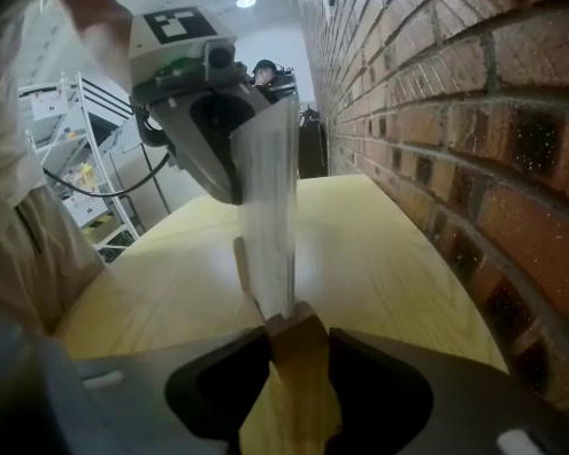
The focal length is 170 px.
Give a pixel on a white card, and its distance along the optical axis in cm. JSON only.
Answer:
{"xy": [268, 222], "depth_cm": 8.2}

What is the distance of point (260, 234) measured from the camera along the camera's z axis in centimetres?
9.7

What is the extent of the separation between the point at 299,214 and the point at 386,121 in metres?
0.263

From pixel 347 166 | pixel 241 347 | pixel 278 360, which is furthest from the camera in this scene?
pixel 347 166

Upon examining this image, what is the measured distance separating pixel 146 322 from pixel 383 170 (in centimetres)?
50.2

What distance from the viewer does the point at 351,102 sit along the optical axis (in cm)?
55.4

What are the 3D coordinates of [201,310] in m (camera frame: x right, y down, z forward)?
(-0.089, 0.086, 0.163)

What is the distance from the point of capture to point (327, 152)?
2.545 meters

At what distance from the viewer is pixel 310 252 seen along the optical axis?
0.710 feet

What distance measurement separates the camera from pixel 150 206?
3.707 metres

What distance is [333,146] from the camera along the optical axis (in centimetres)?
145.0

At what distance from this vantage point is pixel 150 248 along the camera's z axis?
12.62 inches

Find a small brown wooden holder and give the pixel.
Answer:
[298, 353]

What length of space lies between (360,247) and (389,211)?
0.122 meters

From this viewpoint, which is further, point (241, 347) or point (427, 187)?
point (427, 187)

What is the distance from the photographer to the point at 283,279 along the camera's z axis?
81 millimetres

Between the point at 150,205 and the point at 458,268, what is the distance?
196.24 inches

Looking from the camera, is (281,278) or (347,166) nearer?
(281,278)

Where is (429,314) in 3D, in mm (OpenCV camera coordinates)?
(121, 71, 106)
